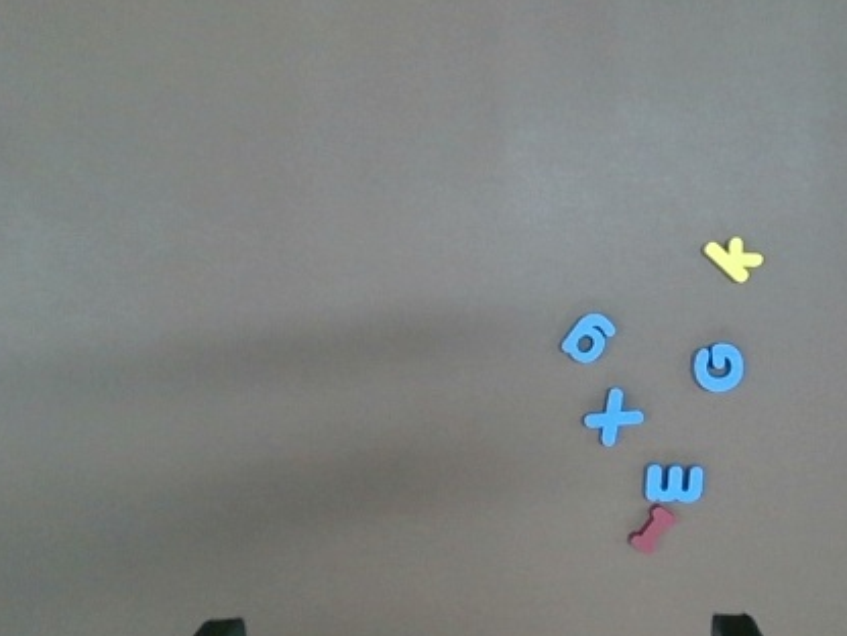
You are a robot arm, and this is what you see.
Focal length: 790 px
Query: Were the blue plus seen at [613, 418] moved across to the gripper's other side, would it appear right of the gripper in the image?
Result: no
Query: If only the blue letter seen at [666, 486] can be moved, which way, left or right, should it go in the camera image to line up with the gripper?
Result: left
